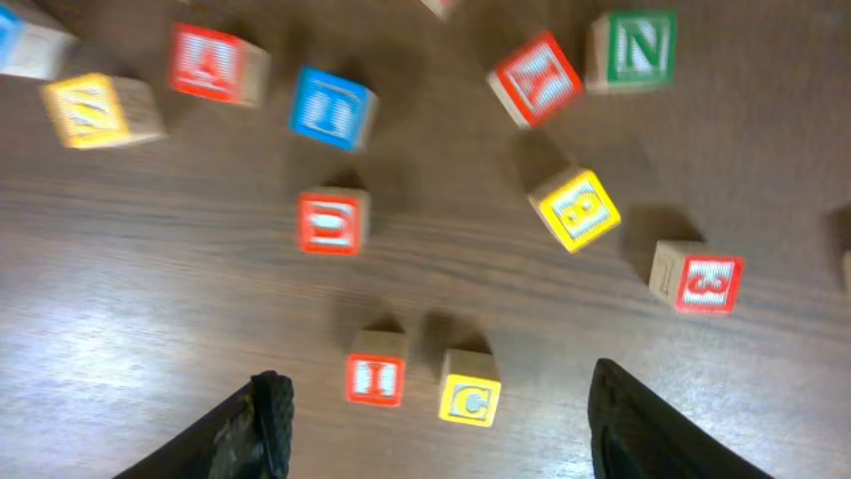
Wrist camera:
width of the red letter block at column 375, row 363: 3.1 cm
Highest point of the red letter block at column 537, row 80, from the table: 3.1 cm
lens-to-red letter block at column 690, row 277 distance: 21.9 cm
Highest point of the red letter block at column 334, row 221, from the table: 3.0 cm
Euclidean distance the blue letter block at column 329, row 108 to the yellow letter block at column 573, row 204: 12.7 cm
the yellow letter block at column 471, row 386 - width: 3.3 cm
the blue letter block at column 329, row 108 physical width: 3.5 cm
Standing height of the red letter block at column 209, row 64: 3.1 cm
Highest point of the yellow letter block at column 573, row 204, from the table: 3.1 cm
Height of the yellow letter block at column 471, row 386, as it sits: 3.0 cm
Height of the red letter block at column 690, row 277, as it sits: 3.0 cm
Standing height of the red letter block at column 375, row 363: 3.0 cm
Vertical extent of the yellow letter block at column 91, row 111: 3.1 cm
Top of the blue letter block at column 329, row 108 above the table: 3.1 cm
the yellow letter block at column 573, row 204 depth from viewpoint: 21.2 cm
